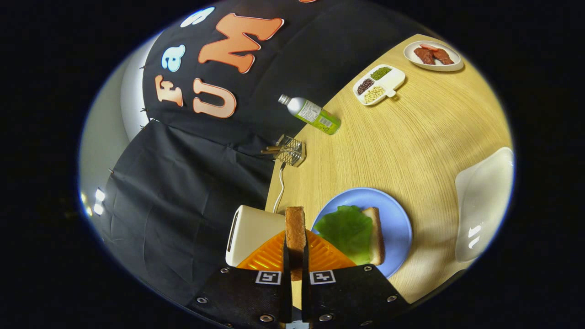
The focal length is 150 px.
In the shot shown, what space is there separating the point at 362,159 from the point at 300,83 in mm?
492

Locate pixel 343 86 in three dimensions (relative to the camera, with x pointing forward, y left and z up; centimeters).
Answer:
(51.0, -19.3, 40.2)

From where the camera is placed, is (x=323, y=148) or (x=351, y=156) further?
(x=323, y=148)

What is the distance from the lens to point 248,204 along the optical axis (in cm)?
100.1

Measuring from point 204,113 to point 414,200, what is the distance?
3.678ft

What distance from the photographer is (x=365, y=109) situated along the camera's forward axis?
326 millimetres

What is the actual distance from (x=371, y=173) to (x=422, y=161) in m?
0.10

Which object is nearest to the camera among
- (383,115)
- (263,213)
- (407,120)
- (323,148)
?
(407,120)

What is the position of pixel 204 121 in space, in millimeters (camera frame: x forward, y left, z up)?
(867, 654, 399)

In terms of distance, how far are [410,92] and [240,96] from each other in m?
0.74

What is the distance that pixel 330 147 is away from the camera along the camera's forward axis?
420 mm

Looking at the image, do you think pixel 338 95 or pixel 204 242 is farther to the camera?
pixel 204 242

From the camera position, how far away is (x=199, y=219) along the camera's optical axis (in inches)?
32.01

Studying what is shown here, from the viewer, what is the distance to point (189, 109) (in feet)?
2.48

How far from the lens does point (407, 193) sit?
17.1 cm

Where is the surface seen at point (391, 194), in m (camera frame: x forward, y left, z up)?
(0.197, -0.147, -0.044)

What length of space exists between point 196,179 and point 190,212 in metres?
0.27

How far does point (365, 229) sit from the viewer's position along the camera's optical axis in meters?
0.18

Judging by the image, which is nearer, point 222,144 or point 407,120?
point 407,120

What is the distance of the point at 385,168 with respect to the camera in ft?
0.74

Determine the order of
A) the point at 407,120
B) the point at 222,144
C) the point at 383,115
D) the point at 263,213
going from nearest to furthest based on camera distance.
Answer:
the point at 407,120 → the point at 383,115 → the point at 263,213 → the point at 222,144

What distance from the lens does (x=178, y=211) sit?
0.77m

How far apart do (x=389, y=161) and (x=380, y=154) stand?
0.086 feet
